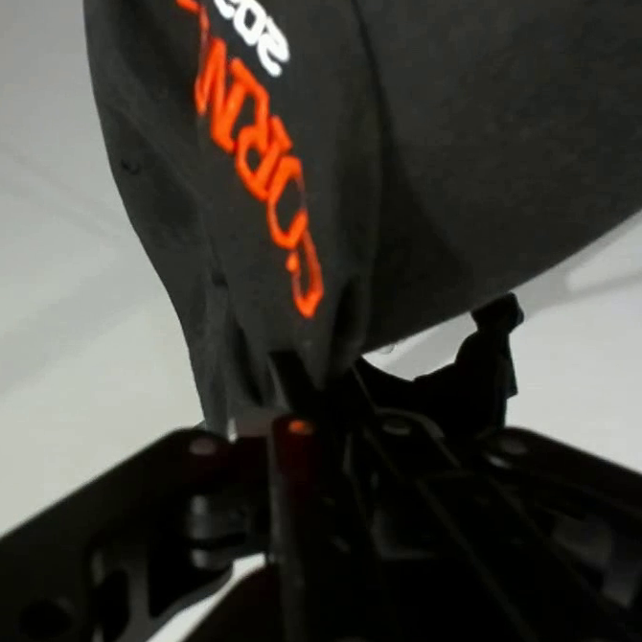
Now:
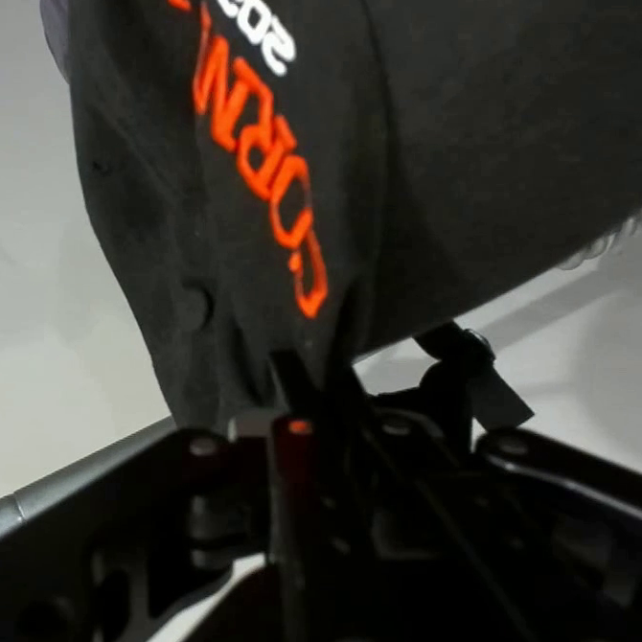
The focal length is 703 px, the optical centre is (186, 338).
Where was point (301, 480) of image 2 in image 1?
on the gripper
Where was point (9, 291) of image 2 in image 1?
[129, 257]
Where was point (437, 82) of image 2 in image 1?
moved
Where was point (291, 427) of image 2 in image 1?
on the gripper
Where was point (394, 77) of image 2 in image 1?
moved
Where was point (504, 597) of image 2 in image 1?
on the gripper
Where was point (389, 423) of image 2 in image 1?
on the gripper
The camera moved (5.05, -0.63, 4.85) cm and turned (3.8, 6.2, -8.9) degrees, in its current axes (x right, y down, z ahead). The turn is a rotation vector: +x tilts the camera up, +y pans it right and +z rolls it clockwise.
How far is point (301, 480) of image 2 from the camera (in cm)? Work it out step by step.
Match in image 1: it moves with the camera, so can't triangulate
Depth by eye ≈ 10.5 cm
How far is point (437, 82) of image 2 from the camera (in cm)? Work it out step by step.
Match in image 1: it moved, so can't triangulate
Depth by eye ≈ 14.3 cm
